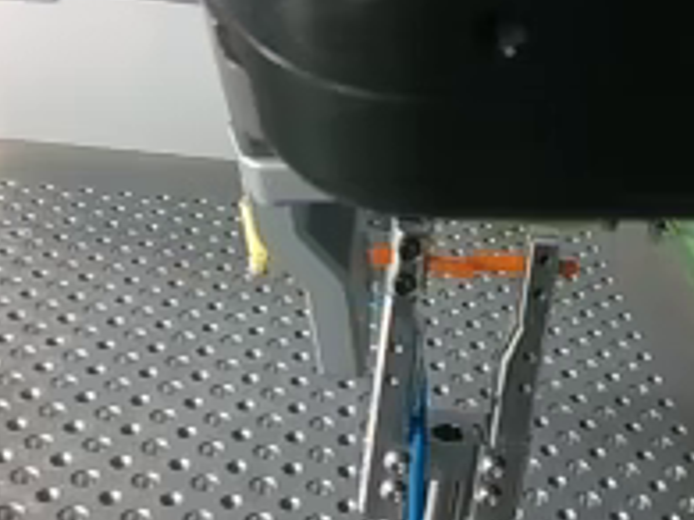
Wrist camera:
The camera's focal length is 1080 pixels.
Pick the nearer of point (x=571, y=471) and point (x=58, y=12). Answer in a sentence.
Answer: Point (x=571, y=471) is nearer the lens.
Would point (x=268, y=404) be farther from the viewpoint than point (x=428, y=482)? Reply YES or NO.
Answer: YES.
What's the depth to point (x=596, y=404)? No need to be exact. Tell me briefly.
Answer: 0.45 m from the camera.
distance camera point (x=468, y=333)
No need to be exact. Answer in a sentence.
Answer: Point (x=468, y=333) sits about 0.50 m away.
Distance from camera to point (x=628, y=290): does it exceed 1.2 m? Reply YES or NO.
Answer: NO.
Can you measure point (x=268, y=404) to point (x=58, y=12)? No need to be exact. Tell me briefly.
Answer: roughly 0.73 m
